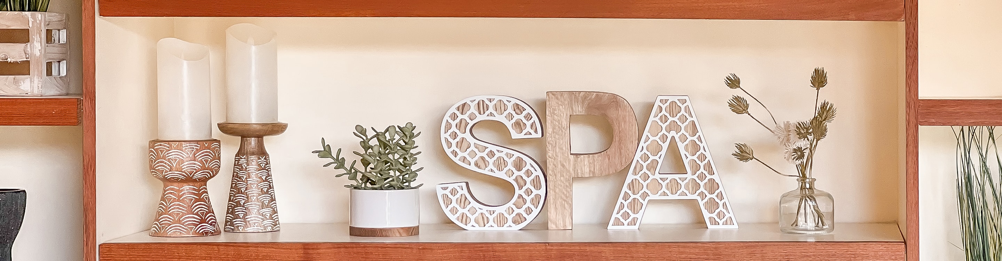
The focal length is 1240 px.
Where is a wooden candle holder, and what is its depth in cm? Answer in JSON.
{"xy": [252, 180], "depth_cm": 182.9}
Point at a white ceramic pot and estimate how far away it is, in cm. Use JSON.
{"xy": [384, 213], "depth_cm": 173.6}
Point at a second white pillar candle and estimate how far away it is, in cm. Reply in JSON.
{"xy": [252, 74], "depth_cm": 178.3}
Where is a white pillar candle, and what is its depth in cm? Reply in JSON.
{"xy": [182, 91], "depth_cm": 177.4}
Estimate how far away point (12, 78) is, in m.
1.72
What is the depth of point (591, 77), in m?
1.92
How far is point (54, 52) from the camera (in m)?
1.75
